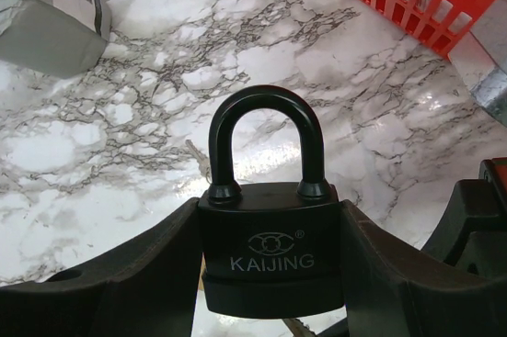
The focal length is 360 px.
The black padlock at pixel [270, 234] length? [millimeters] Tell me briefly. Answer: close to 85 millimetres
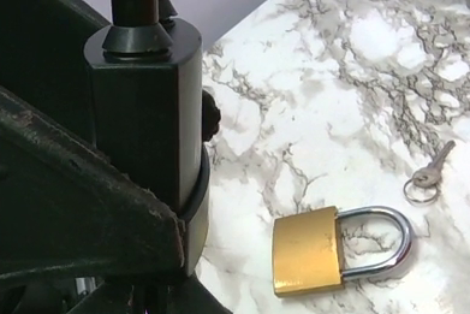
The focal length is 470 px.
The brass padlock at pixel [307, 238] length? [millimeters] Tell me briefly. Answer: close to 98 millimetres
